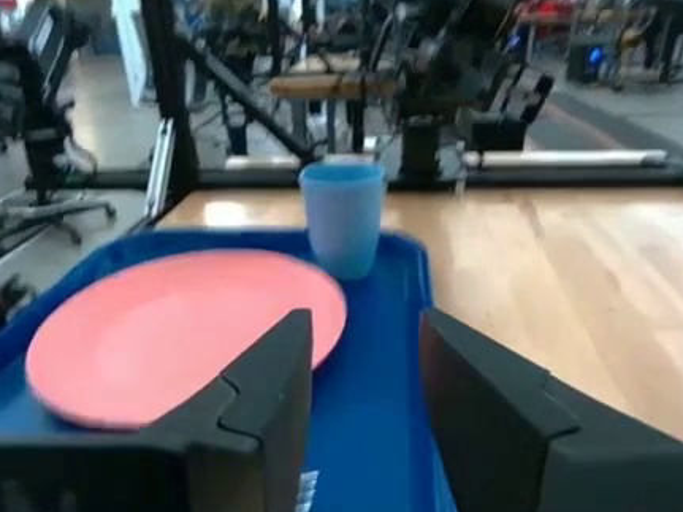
(1) Please say if the tray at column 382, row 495 is on the left or right of the tool.
Solution: Right
(2) How should I move, left or right, to get my gripper in line with the plate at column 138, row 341?
Solution: Left
(3) on the wrist cam picture how far up or down is the tray from where the fingers aim
(Unit: centimeters) No need to be exact.
Solution: Down 15 centimeters
(4) How far ahead, along the approach direction, is the tray from the gripper fingers (centimeters)? No need to be exact.
Solution: Around 10 centimeters
